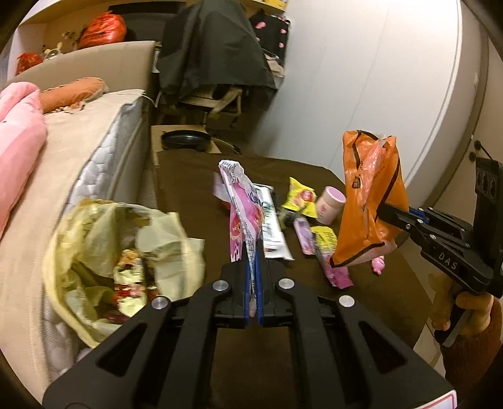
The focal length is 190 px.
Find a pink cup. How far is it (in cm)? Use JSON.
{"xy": [330, 204], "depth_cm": 36.3}
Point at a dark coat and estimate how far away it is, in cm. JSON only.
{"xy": [213, 63], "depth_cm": 75.0}
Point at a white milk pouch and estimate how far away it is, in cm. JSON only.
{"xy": [271, 226], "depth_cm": 28.7}
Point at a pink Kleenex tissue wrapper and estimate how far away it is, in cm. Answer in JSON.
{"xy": [242, 216], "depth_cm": 11.1}
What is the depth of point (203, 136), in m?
0.940
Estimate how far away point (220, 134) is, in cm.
170.8
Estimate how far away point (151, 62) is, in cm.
85.1
